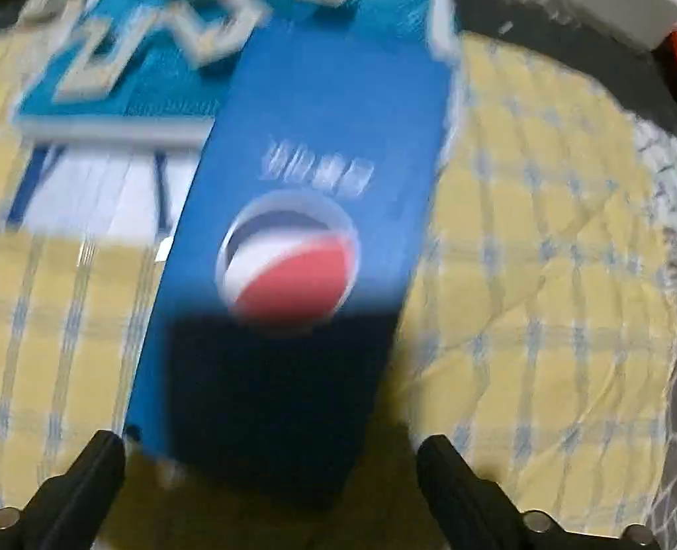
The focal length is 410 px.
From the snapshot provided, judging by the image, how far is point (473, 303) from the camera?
17.0cm

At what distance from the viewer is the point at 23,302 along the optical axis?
0.140m

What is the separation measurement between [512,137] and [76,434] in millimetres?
254

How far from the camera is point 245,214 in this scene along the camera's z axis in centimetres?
12.4

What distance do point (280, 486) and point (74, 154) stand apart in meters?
0.174

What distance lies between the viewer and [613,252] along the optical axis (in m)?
0.191

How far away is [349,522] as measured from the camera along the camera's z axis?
13.7 centimetres

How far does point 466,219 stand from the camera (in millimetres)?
182

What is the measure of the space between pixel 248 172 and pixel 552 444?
17.1cm

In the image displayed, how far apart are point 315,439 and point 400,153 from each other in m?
0.094

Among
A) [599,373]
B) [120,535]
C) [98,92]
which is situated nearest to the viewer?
[120,535]

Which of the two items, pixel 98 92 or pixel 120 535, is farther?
pixel 98 92

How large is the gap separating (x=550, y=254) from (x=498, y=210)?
34 mm

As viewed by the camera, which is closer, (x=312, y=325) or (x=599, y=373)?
(x=312, y=325)

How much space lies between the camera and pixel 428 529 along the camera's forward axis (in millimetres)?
140

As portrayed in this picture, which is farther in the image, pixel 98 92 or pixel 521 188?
pixel 521 188

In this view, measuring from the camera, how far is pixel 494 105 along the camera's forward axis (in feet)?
0.676

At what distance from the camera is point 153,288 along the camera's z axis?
0.152 m

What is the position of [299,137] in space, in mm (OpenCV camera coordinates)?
(-11, -45, 127)

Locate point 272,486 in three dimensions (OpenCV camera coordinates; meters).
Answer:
(-0.019, 0.066, 0.115)

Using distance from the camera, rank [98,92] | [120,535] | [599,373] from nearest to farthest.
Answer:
[120,535]
[98,92]
[599,373]

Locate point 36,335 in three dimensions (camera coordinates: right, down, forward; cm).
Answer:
(-12.8, 2.3, 13.7)

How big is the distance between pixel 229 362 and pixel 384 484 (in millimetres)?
80
